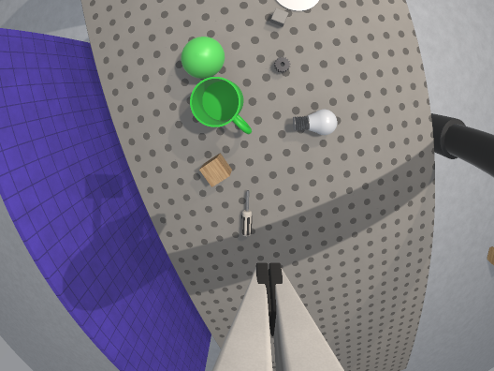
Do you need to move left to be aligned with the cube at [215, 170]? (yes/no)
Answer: Yes
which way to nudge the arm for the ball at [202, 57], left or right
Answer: Left
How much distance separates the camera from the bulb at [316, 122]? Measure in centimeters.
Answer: 41.9 centimetres
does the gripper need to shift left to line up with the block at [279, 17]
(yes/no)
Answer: No
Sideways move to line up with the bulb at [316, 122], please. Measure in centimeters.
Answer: 9.9 centimetres to the right
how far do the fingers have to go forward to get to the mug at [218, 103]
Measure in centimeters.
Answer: 35.5 centimetres
